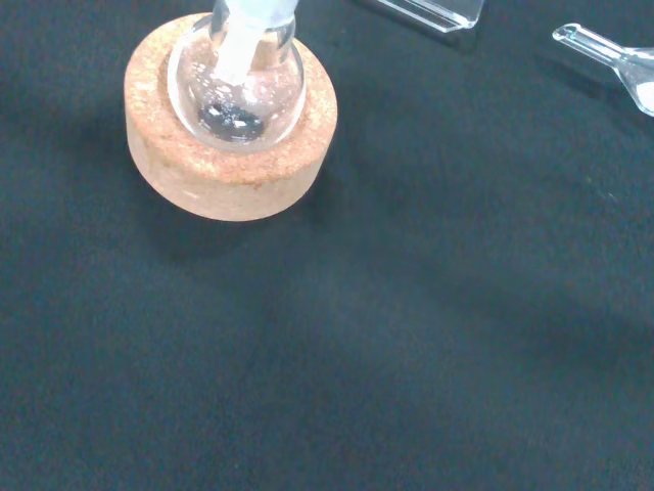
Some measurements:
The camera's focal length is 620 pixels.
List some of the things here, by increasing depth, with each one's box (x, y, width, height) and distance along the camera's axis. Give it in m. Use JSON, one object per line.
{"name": "round glass flask", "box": [168, 0, 138, 152], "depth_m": 0.214}
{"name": "cork ring stand", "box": [125, 13, 212, 208], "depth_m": 0.217}
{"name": "glass funnel", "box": [553, 24, 101, 93], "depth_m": 0.329}

